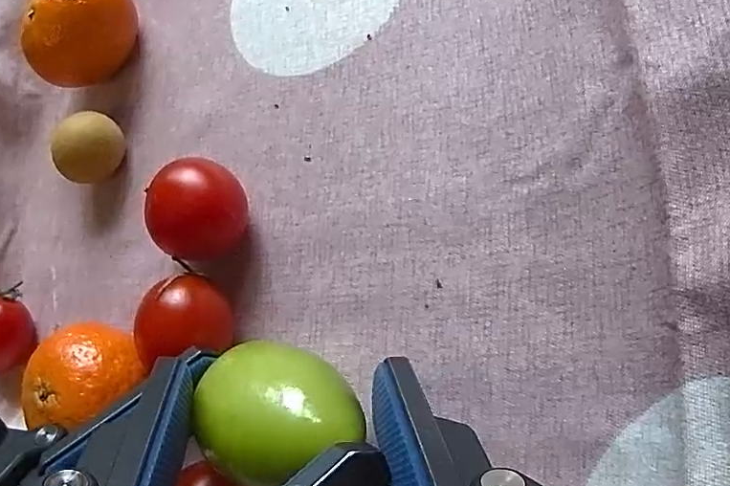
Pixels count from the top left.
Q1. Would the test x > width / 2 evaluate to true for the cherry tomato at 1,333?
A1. no

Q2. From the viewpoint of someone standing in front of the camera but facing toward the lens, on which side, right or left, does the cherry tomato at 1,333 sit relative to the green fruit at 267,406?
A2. right

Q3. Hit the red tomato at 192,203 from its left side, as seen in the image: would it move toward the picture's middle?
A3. yes

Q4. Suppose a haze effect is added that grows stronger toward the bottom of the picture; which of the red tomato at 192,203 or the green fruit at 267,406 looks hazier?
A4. the green fruit

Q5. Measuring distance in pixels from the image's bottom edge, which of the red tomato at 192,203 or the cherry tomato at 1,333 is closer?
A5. the cherry tomato

